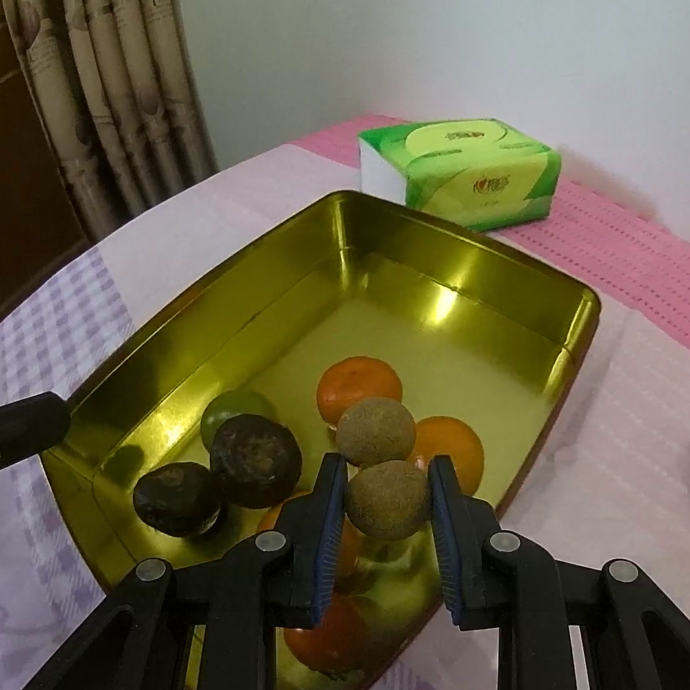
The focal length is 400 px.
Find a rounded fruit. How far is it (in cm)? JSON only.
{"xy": [359, 377], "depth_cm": 17.3}
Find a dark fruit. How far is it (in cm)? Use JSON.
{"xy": [176, 500], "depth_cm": 14.1}
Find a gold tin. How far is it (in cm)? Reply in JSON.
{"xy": [485, 334], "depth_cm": 22.4}
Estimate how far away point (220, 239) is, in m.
0.30
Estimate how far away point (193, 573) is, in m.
0.07
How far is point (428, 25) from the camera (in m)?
0.33
